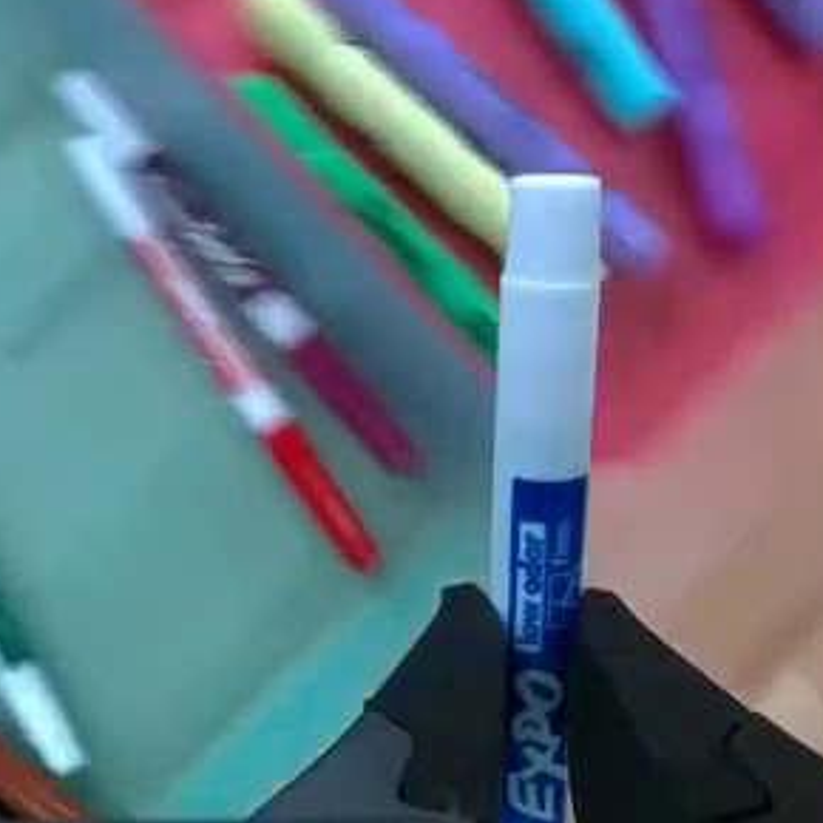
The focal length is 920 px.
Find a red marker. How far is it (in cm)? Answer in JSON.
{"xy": [242, 384], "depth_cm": 24.0}
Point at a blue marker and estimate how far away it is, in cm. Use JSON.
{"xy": [540, 427], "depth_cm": 8.0}
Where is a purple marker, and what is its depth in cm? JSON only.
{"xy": [393, 32], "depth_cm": 24.3}
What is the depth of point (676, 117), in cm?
26.8
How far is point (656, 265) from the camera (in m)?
0.268
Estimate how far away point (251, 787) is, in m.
0.249
